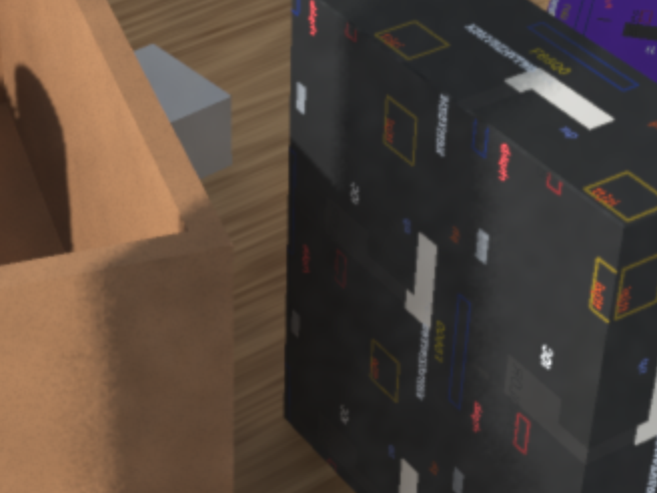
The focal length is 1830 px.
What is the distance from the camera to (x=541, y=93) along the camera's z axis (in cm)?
58.7

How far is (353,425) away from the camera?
0.714m

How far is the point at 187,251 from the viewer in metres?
0.576

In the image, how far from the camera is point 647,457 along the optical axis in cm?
60.7

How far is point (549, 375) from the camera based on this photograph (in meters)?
0.588

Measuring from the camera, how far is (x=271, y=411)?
770 mm

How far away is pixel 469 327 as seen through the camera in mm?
619

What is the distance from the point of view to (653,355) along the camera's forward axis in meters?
0.576

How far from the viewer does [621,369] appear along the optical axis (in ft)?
1.870
